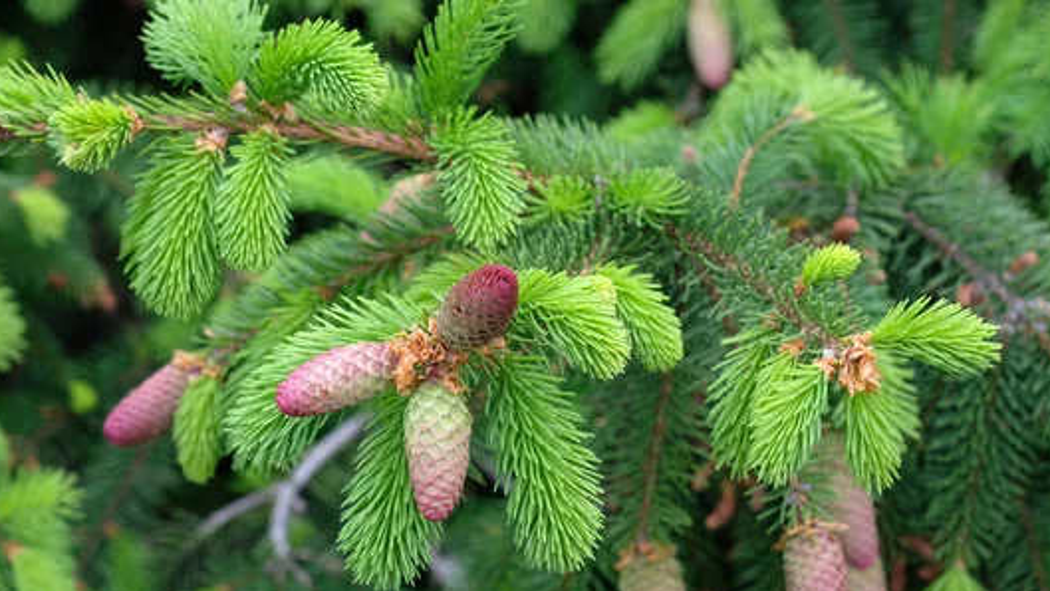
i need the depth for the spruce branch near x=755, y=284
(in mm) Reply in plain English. Around 528 mm.
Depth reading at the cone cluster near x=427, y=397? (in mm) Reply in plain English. It's roughly 482 mm from the lens.
